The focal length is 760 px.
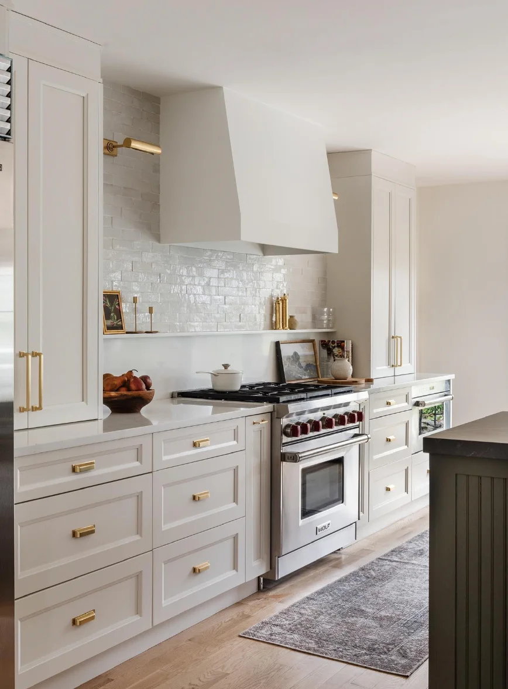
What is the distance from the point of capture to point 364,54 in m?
3.55

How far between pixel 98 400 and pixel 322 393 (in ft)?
4.82

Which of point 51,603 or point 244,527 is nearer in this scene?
point 51,603

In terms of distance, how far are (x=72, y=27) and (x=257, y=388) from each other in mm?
2268

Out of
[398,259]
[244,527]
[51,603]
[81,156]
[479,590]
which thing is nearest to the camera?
[479,590]

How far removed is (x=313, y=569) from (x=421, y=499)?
182 cm

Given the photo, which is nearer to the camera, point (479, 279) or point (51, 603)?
point (51, 603)

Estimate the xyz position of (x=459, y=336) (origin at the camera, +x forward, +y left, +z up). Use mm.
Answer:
(6836, -1855, 77)

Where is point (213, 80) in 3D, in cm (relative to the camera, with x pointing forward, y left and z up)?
(395, 21, 138)

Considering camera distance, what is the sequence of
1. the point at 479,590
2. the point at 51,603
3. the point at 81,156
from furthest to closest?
the point at 81,156, the point at 51,603, the point at 479,590

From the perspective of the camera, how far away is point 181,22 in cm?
315

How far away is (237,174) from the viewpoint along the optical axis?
4.07 metres

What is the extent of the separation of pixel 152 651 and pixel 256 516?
0.88m

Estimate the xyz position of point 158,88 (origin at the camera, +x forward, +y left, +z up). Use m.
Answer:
(4.06, 0.51, 1.38)

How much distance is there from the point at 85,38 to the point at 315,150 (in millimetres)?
1965

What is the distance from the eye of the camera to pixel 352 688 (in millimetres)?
2910

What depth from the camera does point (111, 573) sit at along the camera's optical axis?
9.66 ft

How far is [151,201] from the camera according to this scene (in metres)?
4.18

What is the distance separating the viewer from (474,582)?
2256mm

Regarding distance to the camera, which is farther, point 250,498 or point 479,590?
point 250,498

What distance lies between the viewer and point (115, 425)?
312 centimetres

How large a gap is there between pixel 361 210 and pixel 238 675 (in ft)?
11.7

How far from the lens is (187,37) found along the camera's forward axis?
331cm
